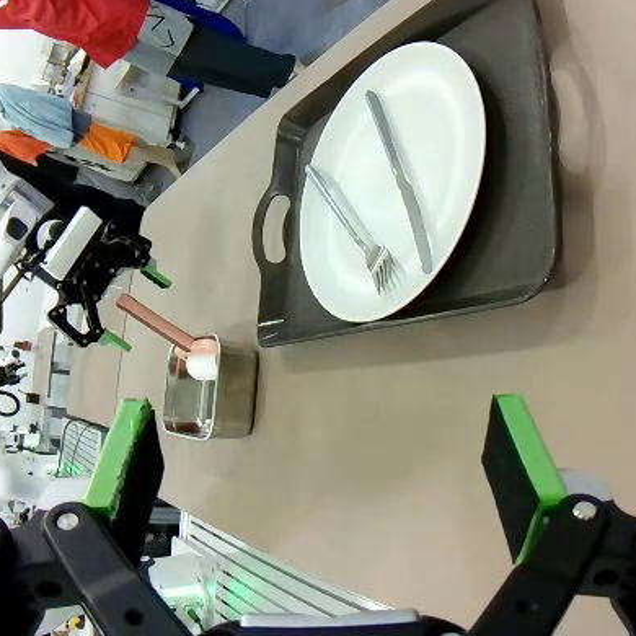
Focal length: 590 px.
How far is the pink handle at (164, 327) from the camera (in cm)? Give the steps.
Physical size ~ 10.6 cm
Edges: (118, 298), (191, 345)
Size in the image = sqrt((191 - 118)**2 + (345 - 298)**2) = 87 px
Depth = focal length * physical size / size in the image = 590 * 10.6 / 87 = 71.9 cm
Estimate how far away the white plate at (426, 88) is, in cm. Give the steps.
Physical size ~ 25.4 cm
Edges: (351, 320), (433, 45)
Size in the image = sqrt((433 - 351)**2 + (320 - 45)**2) = 287 px
Depth = focal length * physical size / size in the image = 590 * 25.4 / 287 = 52.2 cm
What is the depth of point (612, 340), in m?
0.33
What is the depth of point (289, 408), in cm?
60.7
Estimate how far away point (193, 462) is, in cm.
79.4
